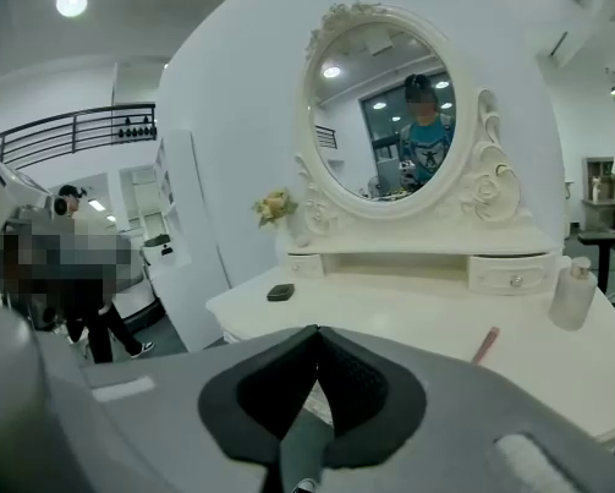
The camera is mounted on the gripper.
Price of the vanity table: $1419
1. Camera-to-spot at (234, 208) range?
From the lens, the spot at (234, 208) is about 1.16 metres away.
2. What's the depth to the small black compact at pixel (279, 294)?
From where the picture was taken, the small black compact at pixel (279, 294) is about 0.49 metres away.
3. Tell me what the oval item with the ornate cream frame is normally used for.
It is a mirror, normally used for looking at your own reflection, such as when grooming or putting on makeup.
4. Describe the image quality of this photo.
The photo is a bit soft, with wide-angle distortion and some pixelated areas.
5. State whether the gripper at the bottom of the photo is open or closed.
The gripper looks closed or nearly so, with its dark jaws meeting at the tips.
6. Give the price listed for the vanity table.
The vanity table is listed at $1419.
